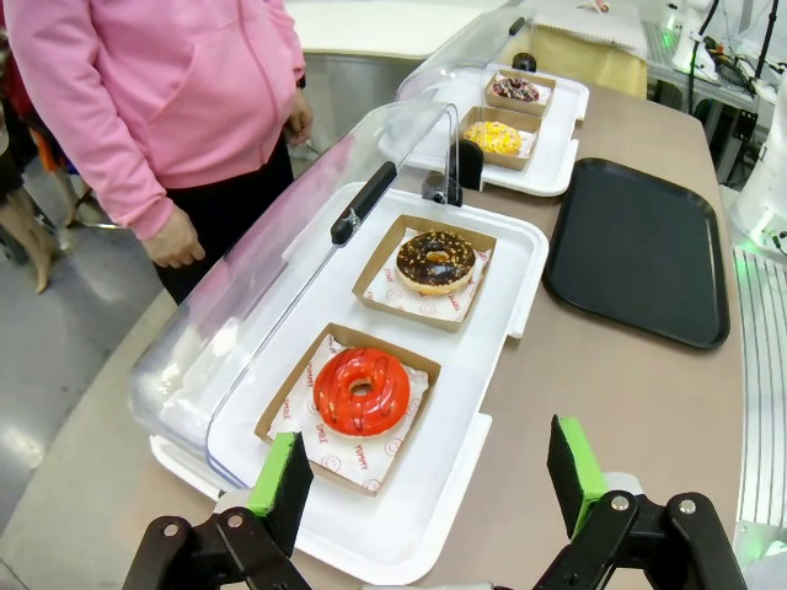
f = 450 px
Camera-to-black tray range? 22.1 inches, roughly.
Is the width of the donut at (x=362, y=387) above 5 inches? no
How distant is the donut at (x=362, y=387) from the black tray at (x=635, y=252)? About 16.6 inches.
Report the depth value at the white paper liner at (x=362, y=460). 15.9 inches from the camera.
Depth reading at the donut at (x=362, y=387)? Roughly 16.8 inches.
